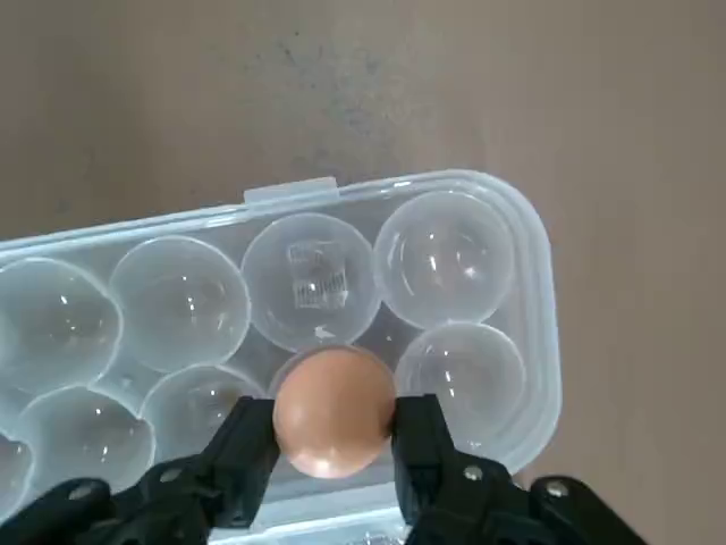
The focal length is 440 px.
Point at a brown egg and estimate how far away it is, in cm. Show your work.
Location: (336, 400)
Opposite edges: (322, 477), (344, 348)
Size in the image = √((344 - 322)² + (477 - 348)²) = 131 px
True size ≈ 3.7 cm
Distance from the camera = focal length · true size / size in the image = 440 · 3.7 / 131 = 12.4 cm
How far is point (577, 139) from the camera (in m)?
0.178
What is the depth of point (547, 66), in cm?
17.4
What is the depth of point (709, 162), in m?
0.181
